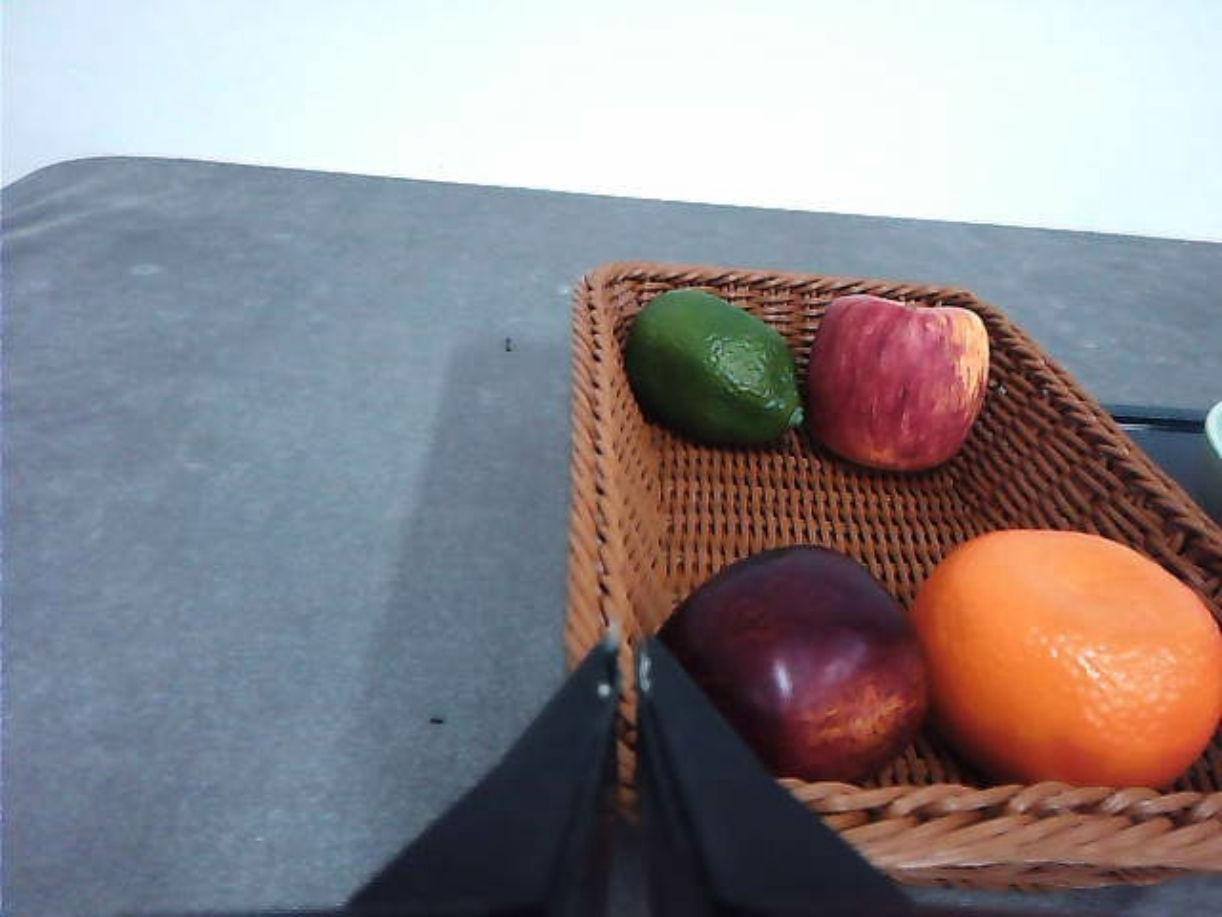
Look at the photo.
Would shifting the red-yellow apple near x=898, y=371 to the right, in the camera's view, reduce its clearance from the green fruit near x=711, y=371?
No

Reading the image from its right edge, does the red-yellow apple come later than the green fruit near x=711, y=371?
No

